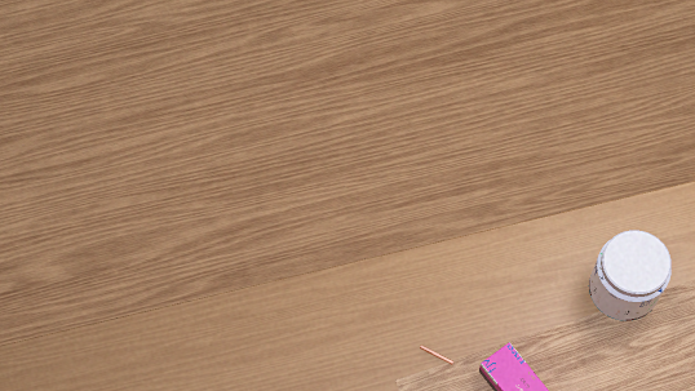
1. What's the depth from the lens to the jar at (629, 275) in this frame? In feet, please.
4.8 ft
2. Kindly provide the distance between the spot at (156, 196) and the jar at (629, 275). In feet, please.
3.8 ft
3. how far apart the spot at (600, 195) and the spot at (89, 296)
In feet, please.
3.2 ft
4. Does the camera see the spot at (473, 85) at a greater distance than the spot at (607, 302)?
yes
